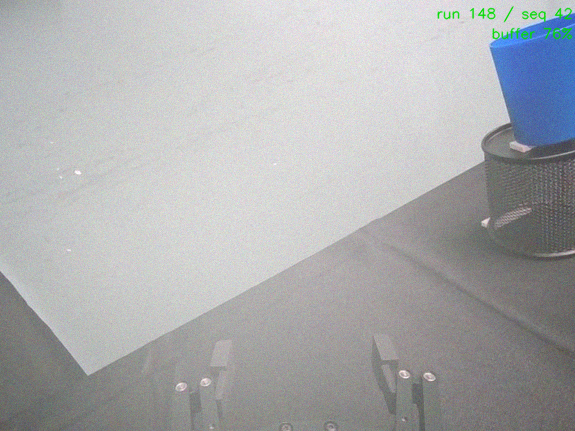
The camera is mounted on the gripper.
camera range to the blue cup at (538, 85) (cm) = 25.1
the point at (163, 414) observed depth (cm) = 31.3
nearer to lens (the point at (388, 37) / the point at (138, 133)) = point at (138, 133)
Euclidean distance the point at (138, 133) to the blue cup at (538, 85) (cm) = 57.0
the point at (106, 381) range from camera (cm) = 38.3
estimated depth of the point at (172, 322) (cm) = 73.6
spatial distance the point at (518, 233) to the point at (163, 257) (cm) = 59.1
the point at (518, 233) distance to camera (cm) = 31.2
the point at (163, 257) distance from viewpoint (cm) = 68.9
